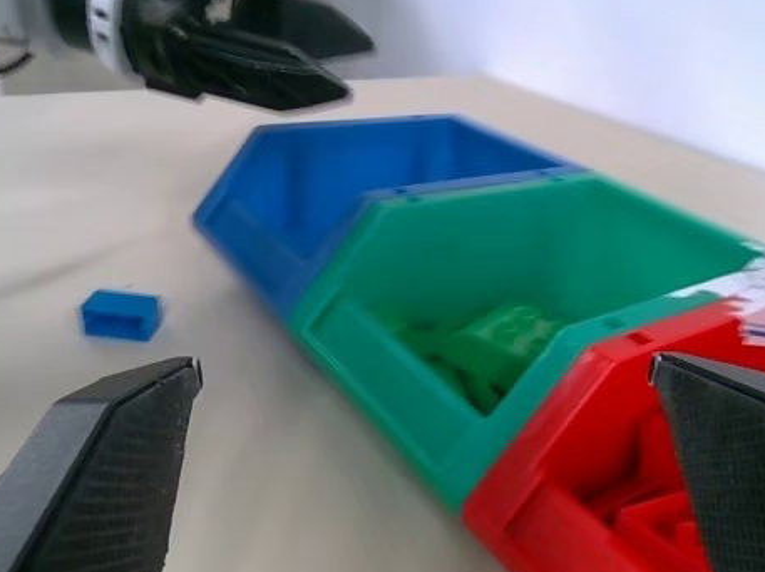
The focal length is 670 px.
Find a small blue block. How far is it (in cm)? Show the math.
Position in the image: (126, 316)
Endpoints: (80, 311), (160, 319)
Span in the image = √((160 - 80)² + (319 - 311)²) = 80 px
Actual span ≈ 3.5 cm
Depth = focal length × actual span / span in the image = 670 × 3.5 / 80 = 29.3 cm
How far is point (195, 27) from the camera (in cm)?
27.3
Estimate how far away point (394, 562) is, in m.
0.214
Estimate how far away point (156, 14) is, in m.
0.272
